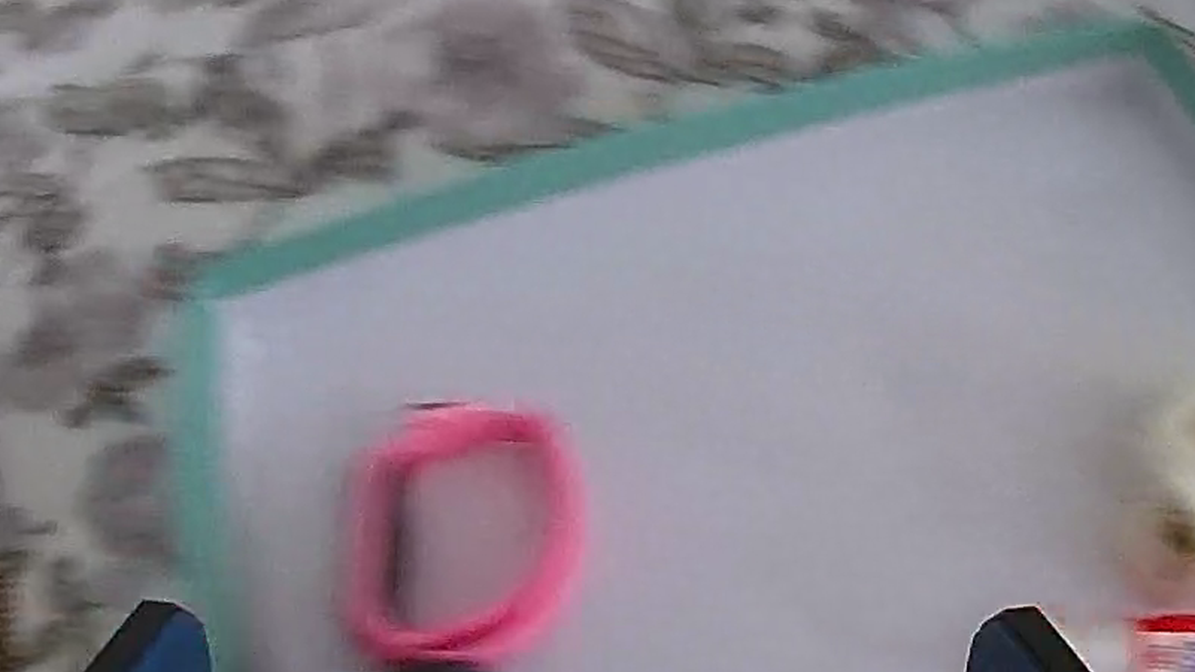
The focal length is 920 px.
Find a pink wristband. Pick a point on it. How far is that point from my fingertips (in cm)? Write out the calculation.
Where the fingertips would meet: at (587, 593), depth ≈ 12.9 cm
Pink wristband: at (460, 430), depth ≈ 21.0 cm
Ahead = object depth - fingertip depth = 21.0 - 12.9 = 8.1 cm
Right of the fingertips ≈ -2.9 cm
Down from the fingertips ≈ -1.6 cm
Straight-line distance = √(ahead² + right² + down²) = √(8.1² + (-2.9)² + (-1.6)²) = 8.8 cm
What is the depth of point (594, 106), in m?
0.279
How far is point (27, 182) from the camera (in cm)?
30.4
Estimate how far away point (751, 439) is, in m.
0.212
